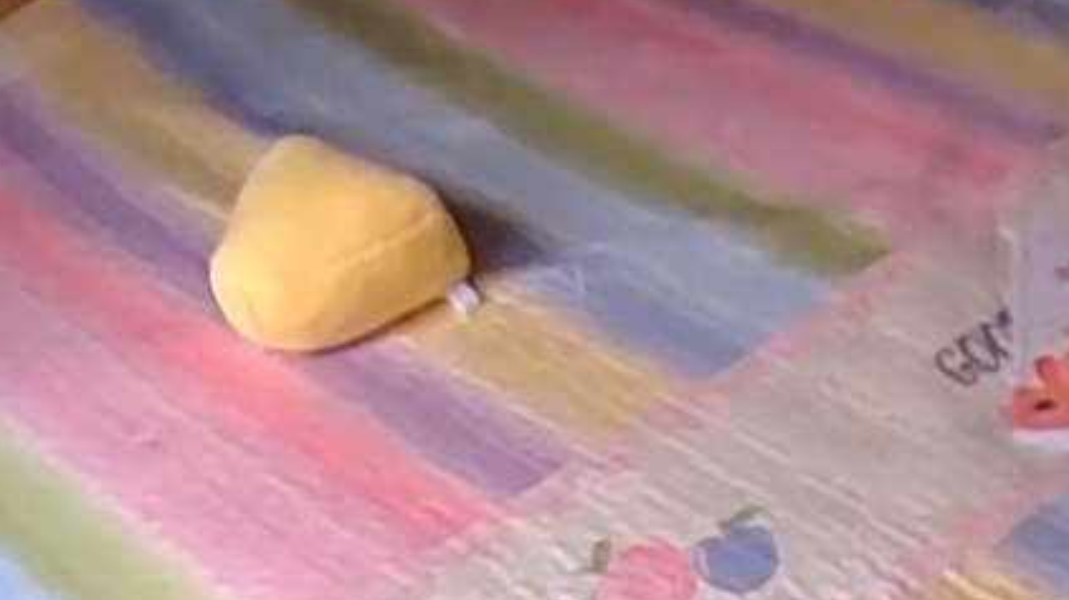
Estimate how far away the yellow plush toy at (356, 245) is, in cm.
136.7
